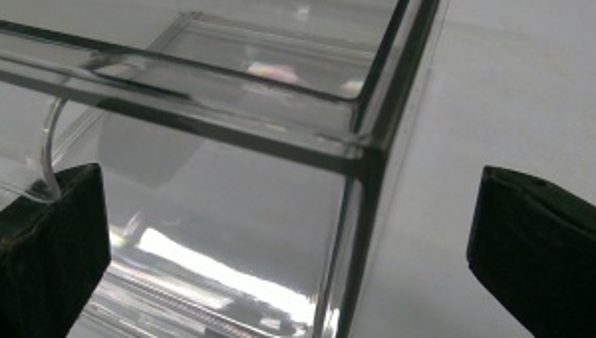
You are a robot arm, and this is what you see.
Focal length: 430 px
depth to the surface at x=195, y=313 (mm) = 145
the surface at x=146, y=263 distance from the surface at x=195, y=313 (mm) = 28
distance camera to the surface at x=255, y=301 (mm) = 149
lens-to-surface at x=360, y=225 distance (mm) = 48
